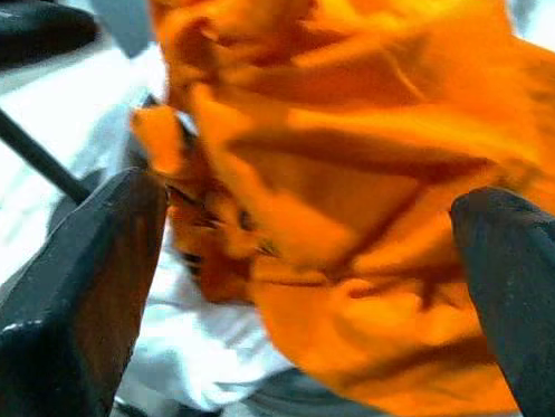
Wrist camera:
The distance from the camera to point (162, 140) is 0.313 m.
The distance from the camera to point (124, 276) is 0.076 m.
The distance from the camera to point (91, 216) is 0.075 m.
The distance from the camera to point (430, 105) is 0.192 m.
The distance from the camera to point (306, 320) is 0.238 m.
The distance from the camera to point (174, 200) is 0.303 m.
